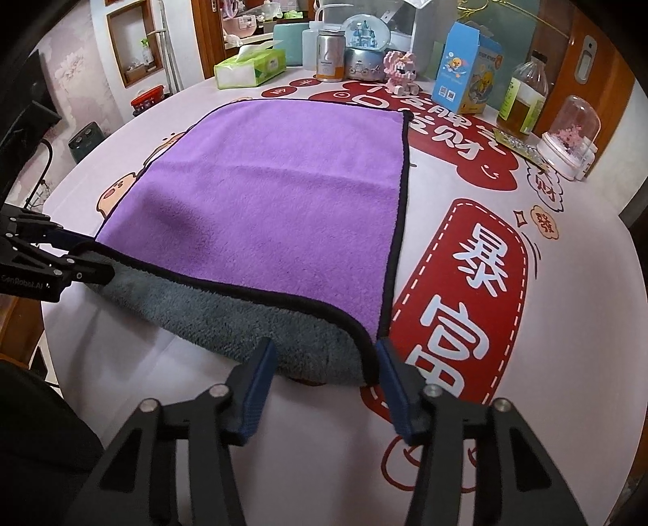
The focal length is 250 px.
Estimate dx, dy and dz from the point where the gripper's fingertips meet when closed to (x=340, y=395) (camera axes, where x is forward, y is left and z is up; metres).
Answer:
(0.001, -0.008, -0.030)

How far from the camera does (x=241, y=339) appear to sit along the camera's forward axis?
0.134 m

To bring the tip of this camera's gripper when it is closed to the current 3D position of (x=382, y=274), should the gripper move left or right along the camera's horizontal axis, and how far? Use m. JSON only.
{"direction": "right", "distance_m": 0.037}

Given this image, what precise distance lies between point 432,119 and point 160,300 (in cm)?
41.1

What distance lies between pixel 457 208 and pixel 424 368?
151 millimetres

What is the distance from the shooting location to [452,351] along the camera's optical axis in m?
0.141

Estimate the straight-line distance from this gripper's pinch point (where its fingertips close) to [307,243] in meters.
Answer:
0.076

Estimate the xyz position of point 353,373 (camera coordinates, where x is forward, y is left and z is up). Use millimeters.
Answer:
(122, -15, -50)

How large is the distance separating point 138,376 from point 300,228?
6.37 inches

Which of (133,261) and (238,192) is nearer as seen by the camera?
(133,261)

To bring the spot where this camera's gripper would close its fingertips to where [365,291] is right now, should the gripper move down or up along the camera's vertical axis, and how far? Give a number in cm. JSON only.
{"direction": "up", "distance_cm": 2.8}

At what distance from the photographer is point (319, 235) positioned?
17.6 centimetres

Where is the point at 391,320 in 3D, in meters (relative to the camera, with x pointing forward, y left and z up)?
(0.152, -0.042, -0.026)

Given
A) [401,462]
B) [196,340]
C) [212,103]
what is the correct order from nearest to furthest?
[401,462] < [196,340] < [212,103]

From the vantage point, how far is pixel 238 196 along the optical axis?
7.60 inches

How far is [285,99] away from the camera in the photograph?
300 millimetres

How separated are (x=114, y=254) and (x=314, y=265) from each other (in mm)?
175

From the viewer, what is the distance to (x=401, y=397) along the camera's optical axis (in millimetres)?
77

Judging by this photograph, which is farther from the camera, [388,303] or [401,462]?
[388,303]

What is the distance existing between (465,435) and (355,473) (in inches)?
3.08

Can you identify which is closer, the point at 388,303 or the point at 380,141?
the point at 388,303

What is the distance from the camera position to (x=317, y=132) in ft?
0.801

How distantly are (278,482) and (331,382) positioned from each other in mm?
70

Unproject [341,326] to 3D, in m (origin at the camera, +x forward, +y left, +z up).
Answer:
(0.120, -0.008, -0.024)

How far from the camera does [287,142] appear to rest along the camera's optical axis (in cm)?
23.3

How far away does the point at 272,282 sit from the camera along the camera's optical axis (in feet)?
0.515

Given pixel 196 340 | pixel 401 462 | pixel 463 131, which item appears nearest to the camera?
pixel 401 462
